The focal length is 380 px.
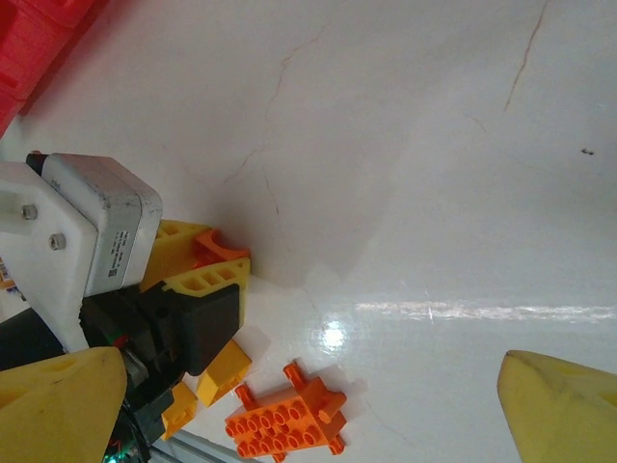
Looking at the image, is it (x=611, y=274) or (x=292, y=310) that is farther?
(x=292, y=310)

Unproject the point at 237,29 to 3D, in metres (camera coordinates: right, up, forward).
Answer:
(-0.036, 0.105, 0.195)

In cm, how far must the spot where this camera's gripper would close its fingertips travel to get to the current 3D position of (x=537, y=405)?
5.0

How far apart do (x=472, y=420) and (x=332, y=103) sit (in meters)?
0.159

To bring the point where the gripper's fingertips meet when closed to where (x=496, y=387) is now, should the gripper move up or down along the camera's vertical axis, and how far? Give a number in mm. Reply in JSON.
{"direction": "down", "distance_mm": 33}

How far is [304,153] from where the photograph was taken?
0.624 ft

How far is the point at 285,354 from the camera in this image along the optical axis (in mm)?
241

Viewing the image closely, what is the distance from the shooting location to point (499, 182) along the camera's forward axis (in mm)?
139

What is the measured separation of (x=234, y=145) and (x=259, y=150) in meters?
0.020

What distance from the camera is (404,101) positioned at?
15.3 centimetres

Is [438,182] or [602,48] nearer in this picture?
[602,48]

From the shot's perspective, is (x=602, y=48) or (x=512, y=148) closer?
(x=602, y=48)

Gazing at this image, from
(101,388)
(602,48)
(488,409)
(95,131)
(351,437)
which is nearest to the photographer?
(101,388)

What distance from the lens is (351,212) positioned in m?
0.183

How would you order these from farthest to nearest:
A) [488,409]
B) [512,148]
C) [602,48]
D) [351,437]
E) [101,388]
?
[351,437], [488,409], [512,148], [602,48], [101,388]

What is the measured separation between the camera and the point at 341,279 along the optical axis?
19.7 centimetres

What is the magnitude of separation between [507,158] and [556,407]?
90mm

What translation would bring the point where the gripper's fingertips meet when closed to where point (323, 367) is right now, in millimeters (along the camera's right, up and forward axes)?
(9, -47, 129)

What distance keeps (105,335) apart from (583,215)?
0.602 ft

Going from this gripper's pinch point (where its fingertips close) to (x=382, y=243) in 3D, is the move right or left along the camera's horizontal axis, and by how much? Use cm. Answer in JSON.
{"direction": "right", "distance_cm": 3.4}

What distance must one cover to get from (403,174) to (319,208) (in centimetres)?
4.9

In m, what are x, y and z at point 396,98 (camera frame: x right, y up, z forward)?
(0.037, 0.054, 0.154)

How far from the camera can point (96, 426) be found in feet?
0.275

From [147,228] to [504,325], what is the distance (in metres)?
0.148

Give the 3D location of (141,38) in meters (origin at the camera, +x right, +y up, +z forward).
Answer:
(-0.108, 0.126, 0.245)

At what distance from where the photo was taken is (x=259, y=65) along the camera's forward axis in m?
0.192

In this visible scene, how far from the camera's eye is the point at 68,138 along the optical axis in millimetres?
349
